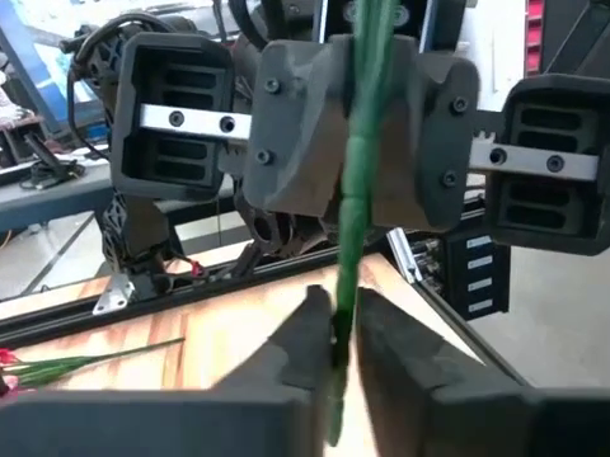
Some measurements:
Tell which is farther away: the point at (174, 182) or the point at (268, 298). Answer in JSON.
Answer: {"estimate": "point at (268, 298)"}
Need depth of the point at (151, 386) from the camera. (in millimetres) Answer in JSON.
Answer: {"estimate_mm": 464}
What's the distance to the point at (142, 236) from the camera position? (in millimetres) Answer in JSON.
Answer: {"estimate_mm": 573}
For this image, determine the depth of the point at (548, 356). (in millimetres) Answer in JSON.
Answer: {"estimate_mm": 1467}
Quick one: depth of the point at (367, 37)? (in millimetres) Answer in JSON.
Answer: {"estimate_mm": 81}
